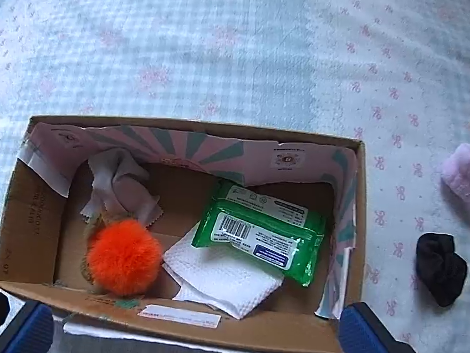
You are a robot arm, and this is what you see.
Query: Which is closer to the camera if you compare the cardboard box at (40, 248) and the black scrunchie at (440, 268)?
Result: The black scrunchie.
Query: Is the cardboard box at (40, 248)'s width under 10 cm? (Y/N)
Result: N
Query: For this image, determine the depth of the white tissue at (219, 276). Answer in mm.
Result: Looks like 327 mm.
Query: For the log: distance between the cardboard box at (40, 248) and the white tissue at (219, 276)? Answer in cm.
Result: Close to 19.2 cm.
